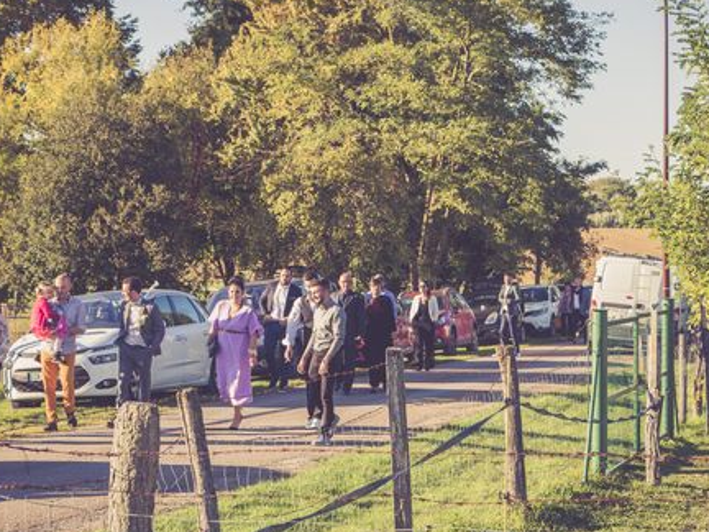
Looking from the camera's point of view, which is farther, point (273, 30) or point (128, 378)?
point (273, 30)

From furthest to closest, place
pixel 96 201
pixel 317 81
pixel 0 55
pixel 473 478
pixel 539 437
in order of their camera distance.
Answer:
pixel 0 55 → pixel 317 81 → pixel 96 201 → pixel 539 437 → pixel 473 478

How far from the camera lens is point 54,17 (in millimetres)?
46569

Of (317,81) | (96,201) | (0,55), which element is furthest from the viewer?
(0,55)

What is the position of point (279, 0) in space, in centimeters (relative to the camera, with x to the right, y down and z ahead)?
(-273, -970, 4557)

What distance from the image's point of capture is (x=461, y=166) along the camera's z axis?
38653 millimetres

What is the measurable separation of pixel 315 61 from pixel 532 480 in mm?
28011

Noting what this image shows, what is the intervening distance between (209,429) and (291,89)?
24.0 meters

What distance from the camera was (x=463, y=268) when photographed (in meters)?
48.7

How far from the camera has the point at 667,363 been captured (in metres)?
15.7

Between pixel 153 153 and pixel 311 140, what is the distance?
235 inches

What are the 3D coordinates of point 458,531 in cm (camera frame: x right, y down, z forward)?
(77, 197, 926)

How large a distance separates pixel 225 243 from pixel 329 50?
23.3ft

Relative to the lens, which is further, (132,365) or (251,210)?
(251,210)

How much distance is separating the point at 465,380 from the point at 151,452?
18.4 m

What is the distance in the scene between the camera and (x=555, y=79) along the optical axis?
4021 cm

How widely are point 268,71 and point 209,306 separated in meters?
16.6

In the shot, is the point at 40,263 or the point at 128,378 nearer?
the point at 128,378

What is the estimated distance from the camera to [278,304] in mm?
21475

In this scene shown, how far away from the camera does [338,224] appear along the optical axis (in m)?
38.8

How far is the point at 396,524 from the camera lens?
806 centimetres

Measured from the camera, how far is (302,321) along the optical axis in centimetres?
1912

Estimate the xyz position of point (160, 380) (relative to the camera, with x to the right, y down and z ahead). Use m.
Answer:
(-2.98, 1.75, 19.09)
